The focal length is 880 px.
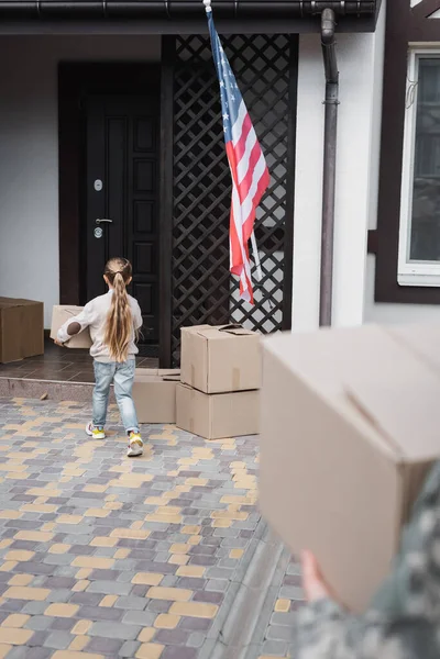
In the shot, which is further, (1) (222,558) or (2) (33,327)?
(2) (33,327)

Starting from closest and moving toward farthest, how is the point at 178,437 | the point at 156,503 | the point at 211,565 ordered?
1. the point at 211,565
2. the point at 156,503
3. the point at 178,437

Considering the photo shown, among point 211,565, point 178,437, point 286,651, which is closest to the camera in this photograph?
point 286,651

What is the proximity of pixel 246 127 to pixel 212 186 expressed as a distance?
1.06m

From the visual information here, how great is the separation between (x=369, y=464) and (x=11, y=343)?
24.1ft

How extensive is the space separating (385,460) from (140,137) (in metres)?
8.22

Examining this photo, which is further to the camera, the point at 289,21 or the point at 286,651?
the point at 289,21

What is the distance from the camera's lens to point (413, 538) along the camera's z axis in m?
1.11

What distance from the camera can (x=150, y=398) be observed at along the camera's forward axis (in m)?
6.83

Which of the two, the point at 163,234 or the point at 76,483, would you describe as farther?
the point at 163,234

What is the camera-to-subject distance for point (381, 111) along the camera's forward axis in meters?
7.88

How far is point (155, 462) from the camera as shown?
19.6 feet

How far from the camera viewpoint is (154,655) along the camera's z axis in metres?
3.47

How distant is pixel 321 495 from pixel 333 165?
579 cm

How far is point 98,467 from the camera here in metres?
5.84

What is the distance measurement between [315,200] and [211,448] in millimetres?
2257

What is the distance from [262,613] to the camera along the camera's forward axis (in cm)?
381

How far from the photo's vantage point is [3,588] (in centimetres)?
404

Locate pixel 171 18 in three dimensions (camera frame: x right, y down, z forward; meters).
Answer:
(-0.37, -2.37, 6.71)

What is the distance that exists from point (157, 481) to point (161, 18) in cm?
352

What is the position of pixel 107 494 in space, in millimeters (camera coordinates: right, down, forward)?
(-677, 995, 5316)

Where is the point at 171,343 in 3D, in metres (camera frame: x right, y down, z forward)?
(-0.42, 0.12, 7.54)

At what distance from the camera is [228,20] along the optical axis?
22.0 feet
